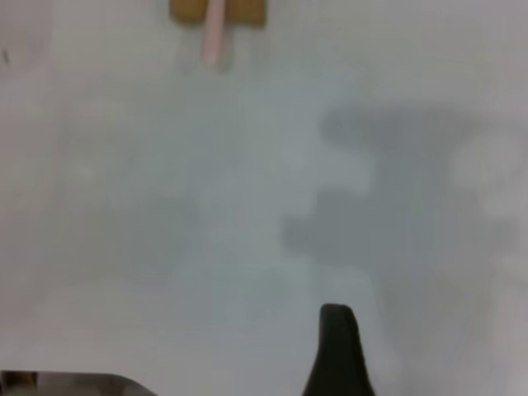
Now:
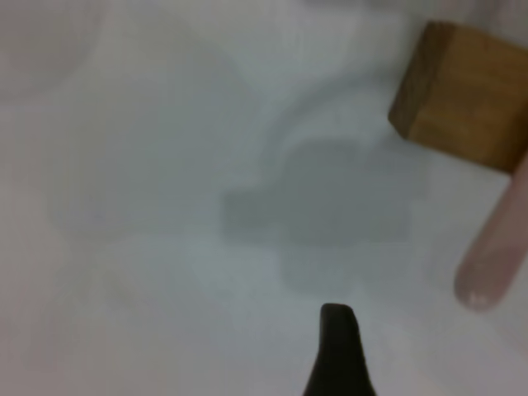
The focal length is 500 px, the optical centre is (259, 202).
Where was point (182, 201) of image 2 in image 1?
[111, 86]
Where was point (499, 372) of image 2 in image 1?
[300, 137]
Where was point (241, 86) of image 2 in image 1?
[124, 19]
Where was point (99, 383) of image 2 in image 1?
[91, 210]
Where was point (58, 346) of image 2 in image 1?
[65, 192]
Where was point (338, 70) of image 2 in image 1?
[165, 0]
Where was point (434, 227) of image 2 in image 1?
[235, 63]
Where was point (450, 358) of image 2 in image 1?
[271, 136]
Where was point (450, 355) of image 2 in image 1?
[271, 134]
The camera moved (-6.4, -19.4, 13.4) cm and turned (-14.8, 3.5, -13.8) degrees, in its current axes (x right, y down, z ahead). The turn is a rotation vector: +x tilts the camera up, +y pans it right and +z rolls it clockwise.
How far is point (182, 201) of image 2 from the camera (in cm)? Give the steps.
In image 1: (111, 86)
Lens distortion: small
Corrected for the turn = (111, 86) rotated by (14.8, -3.5, 13.8) degrees = (112, -107)
Shift in y = -107 - 201 = -308 px
Pixels from centre = -107 - 202 = -309 px
Depth = (focal length · move down - pixels from centre · move ahead) / shift = (500 · (-19.4) - (-309) · 13.4) / (-308) = (-9700 - (-4140.6)) / (-308) = -5559.4 / (-308) = 18.0 cm
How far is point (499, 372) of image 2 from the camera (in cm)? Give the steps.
In image 1: (300, 137)
Lens distortion: small
Corrected for the turn = (300, 137) rotated by (14.8, -3.5, 13.8) degrees = (303, 9)
Shift in y = 9 - 372 = -363 px
Pixels from centre = 9 - 202 = -193 px
Depth = (focal length · move down - pixels from centre · move ahead) / shift = (500 · (-19.4) - (-193) · 13.4) / (-363) = (-9700 - (-2586.2)) / (-363) = -7113.8 / (-363) = 19.6 cm
